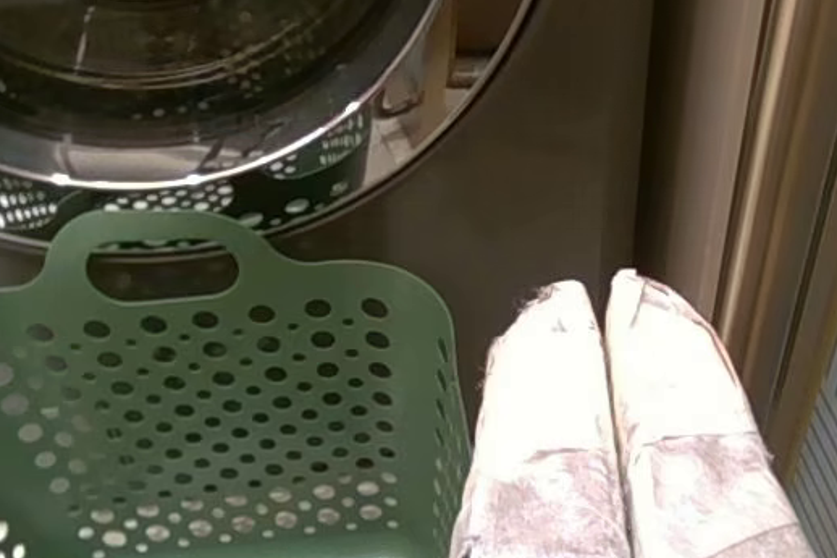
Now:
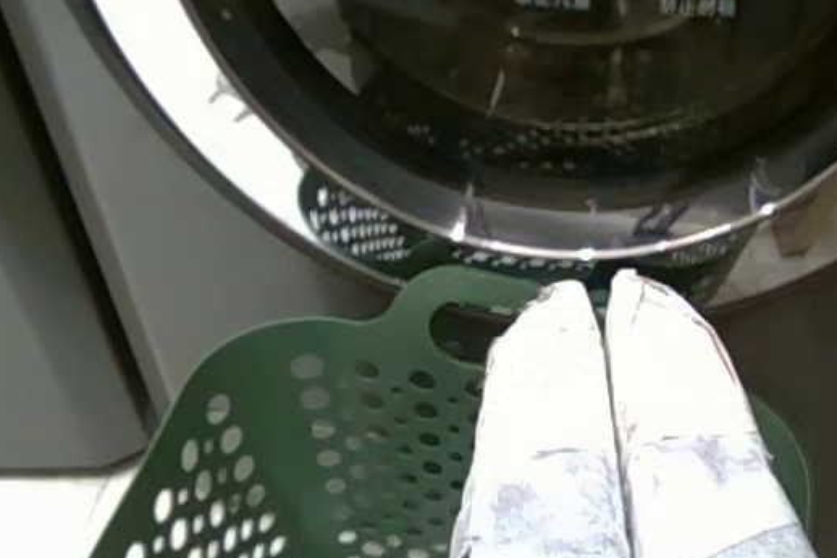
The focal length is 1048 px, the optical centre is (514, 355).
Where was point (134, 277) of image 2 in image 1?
out of view
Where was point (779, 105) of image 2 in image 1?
[346, 6]
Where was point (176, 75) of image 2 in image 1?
out of view
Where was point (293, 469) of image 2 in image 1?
out of view
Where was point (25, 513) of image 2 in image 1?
out of view
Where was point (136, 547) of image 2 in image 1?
out of view
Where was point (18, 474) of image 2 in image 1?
out of view
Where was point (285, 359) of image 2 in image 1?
out of view
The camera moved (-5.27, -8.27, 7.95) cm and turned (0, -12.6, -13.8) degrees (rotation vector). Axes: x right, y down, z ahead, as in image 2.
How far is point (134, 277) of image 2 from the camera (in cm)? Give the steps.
In image 1: out of view, so can't triangulate
Depth ≈ 73.3 cm
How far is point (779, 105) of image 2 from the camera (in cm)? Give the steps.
In image 1: (346, 6)
Lens distortion: small
With the camera's turn undone = (346, 6) rotated by (0, 12.6, 13.8) degrees = (664, 4)
Parallax in x = 664 - 779 = -115 px
Pixels from centre = 664 - 514 = 150 px
Depth = (focal length × move right - pixels from centre × move ahead) / parallax = (1048 × (-5.27) - 150 × 7.95) / (-115) = (-5522.96 - 1192.5) / (-115) = -6715.46 / (-115) = 58.4 cm
